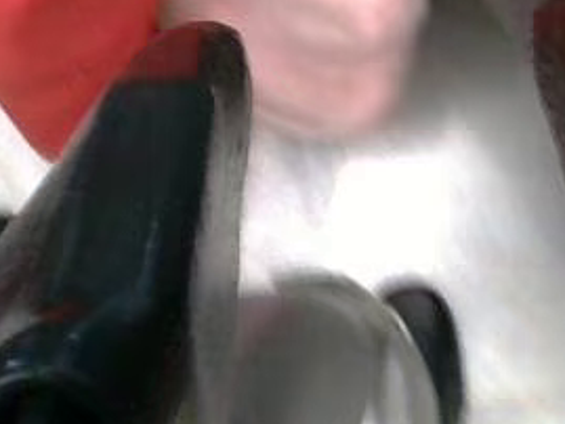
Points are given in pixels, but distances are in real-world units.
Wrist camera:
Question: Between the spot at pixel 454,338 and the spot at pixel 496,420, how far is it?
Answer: 6.1 cm

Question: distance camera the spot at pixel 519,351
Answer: 59.8 cm

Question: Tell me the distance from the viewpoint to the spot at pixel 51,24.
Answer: 35.3 cm

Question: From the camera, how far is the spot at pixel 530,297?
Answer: 59.8 cm

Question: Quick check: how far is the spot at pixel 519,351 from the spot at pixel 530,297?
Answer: 3.8 cm

